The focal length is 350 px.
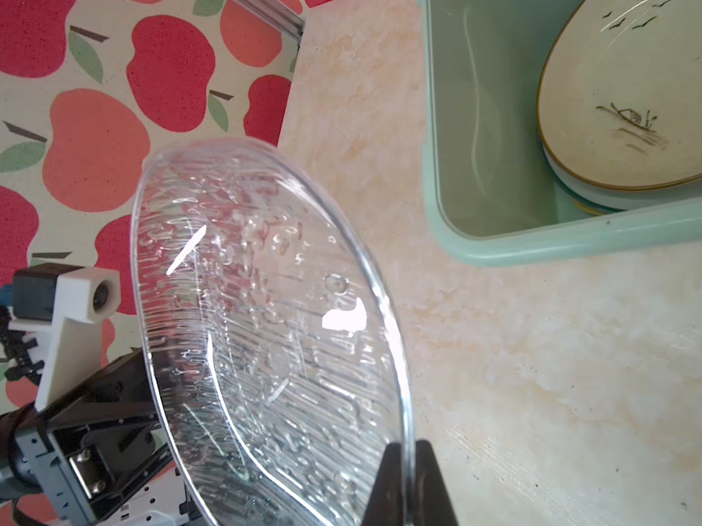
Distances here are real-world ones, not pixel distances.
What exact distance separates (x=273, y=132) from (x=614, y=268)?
0.754 metres

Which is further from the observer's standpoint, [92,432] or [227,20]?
[227,20]

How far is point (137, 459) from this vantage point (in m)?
0.256

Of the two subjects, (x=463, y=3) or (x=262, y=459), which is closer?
(x=262, y=459)

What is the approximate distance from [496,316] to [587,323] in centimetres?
8.9

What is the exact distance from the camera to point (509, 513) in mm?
326

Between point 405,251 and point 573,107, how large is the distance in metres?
0.256

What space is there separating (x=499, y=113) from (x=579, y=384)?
9.31 inches

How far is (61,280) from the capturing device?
0.259 metres

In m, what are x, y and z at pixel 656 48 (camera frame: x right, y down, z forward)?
(0.229, -0.151, 0.228)

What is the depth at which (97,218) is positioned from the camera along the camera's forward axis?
2.255 feet

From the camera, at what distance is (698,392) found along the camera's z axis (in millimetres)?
227

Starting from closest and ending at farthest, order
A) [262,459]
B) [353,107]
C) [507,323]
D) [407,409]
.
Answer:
[407,409], [262,459], [507,323], [353,107]

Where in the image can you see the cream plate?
[701, 73]

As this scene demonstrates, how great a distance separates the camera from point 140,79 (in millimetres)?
680

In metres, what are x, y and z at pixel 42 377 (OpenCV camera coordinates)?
(-0.199, 0.071, 0.266)

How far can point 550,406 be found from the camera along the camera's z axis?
0.307 metres

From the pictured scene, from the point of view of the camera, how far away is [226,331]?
164 mm
